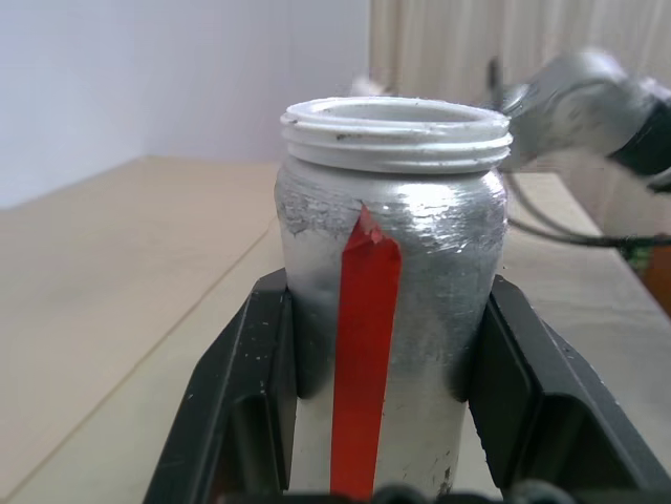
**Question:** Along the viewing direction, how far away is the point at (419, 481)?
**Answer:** 8.5 centimetres

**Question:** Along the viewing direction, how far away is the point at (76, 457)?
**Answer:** 21.0 centimetres

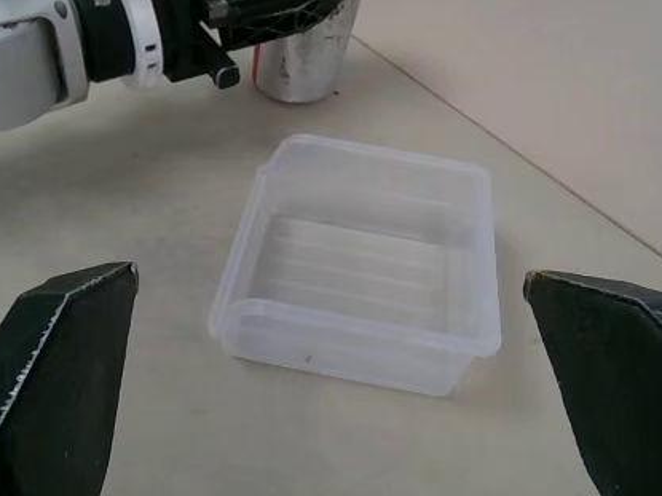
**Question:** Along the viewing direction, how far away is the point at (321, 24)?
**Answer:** 33.5 centimetres

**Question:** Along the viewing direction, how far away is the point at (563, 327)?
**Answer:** 9.5 centimetres

